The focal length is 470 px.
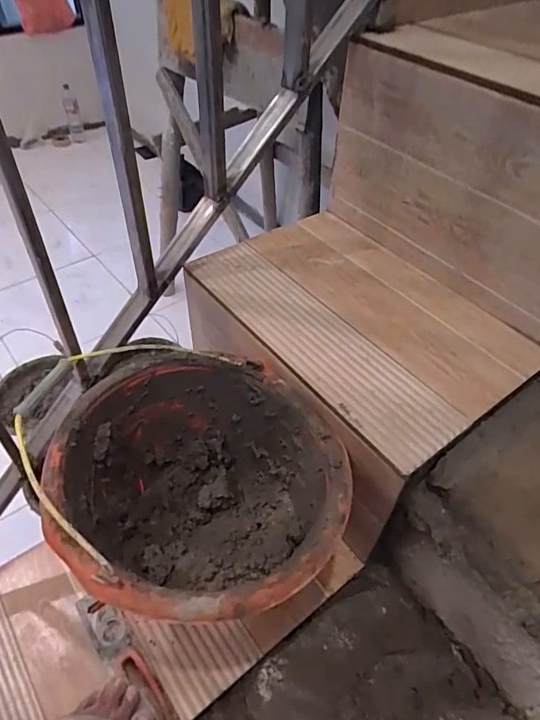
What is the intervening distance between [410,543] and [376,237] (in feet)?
1.370

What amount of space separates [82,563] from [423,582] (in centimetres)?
37.4

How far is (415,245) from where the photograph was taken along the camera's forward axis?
0.662m

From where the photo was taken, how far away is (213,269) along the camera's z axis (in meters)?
0.628

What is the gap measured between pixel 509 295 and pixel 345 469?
0.999ft

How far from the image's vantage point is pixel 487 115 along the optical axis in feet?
1.635

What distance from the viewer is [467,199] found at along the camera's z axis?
21.91 inches

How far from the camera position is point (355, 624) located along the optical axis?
548 mm

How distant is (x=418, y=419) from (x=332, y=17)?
0.494 meters

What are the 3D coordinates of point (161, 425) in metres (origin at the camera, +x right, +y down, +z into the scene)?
(-0.136, 0.082, 0.592)

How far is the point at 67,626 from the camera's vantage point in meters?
0.713

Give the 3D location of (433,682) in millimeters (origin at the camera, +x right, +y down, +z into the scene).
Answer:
(179, 351, 512)

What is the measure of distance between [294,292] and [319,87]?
63.7cm

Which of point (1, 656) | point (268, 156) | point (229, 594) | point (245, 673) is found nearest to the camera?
point (229, 594)

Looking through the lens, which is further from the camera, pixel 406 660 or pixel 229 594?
pixel 406 660

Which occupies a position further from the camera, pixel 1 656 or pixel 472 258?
pixel 1 656

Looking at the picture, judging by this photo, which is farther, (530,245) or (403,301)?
(403,301)

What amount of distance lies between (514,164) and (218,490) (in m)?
0.509

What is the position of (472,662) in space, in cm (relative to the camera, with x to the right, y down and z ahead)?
(22.4, 33.4, 52.0)

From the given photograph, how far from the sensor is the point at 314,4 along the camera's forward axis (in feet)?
1.713

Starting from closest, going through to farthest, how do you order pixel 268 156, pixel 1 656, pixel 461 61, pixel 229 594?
1. pixel 229 594
2. pixel 461 61
3. pixel 1 656
4. pixel 268 156

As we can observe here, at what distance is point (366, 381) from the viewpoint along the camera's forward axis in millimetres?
507

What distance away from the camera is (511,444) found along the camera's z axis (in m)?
0.487
